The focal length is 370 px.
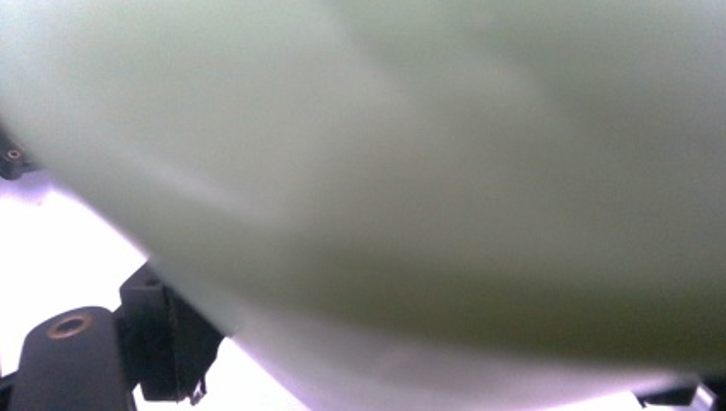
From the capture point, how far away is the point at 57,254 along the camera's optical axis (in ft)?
0.769

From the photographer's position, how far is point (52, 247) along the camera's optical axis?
237mm

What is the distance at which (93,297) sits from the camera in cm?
21.9

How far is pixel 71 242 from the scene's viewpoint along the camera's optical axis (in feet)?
0.785

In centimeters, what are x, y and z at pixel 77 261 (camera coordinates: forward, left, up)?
(23.2, 17.8, -3.5)

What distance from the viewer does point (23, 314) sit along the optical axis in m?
0.213

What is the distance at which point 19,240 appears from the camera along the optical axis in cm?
24.0

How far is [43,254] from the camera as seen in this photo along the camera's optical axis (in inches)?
9.23

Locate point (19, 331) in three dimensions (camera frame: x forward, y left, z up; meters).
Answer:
(0.207, 0.192, -0.071)

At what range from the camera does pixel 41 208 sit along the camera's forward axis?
25.3 centimetres

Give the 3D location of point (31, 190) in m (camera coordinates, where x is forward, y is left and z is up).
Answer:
(0.261, 0.234, 0.010)

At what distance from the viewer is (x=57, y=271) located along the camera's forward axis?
0.228m
